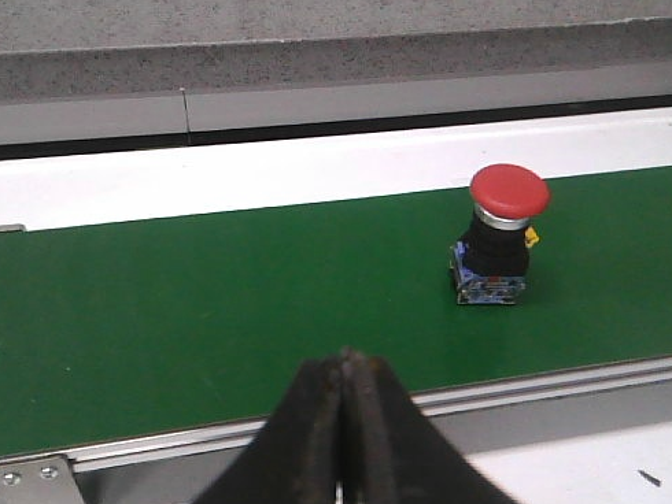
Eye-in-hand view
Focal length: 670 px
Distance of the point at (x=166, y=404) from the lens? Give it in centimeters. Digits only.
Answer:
31.9
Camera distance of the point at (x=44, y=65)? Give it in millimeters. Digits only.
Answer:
499
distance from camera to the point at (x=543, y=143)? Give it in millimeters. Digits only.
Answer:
599
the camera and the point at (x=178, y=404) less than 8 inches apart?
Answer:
no
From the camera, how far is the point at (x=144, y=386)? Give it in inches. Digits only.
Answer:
12.8
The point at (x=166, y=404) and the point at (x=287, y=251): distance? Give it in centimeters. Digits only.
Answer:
11.7
